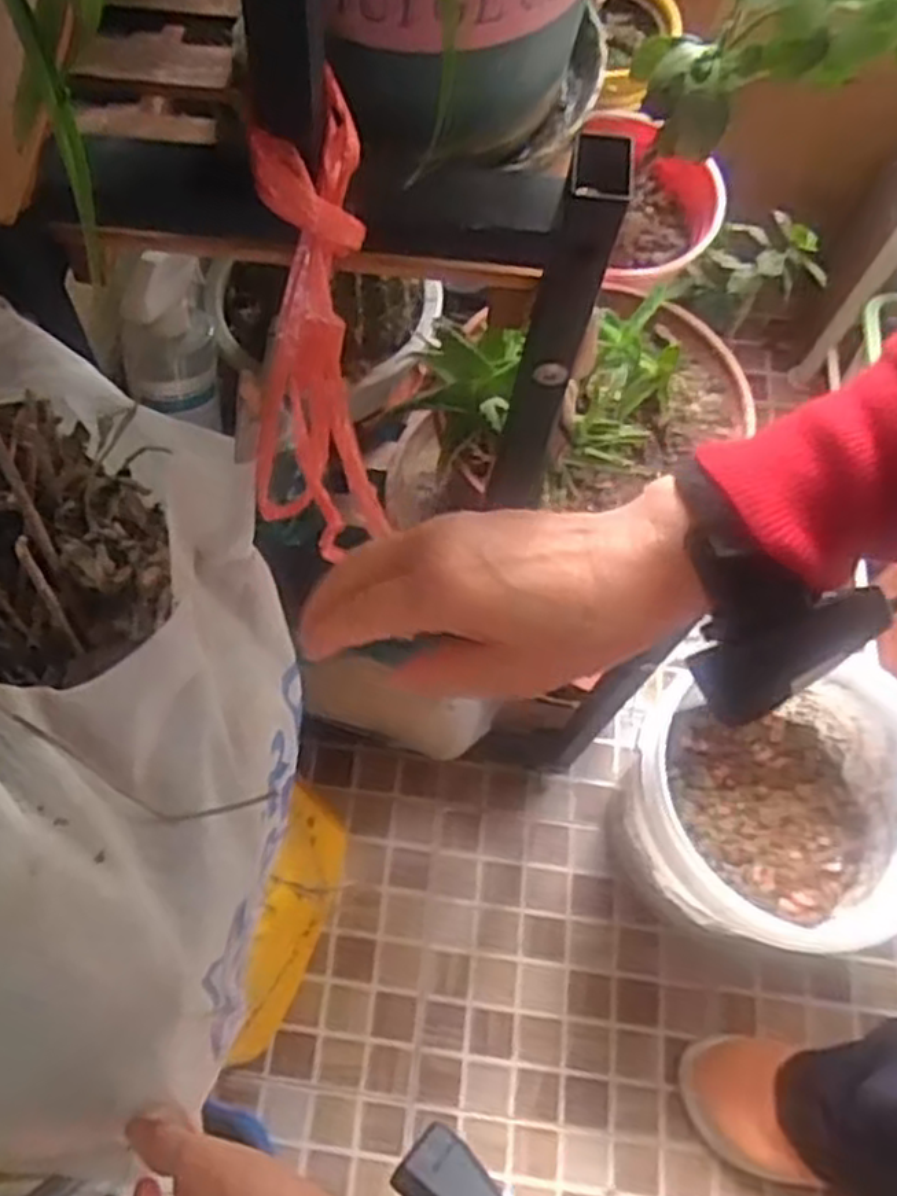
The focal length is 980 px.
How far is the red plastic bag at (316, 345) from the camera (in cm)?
39.2
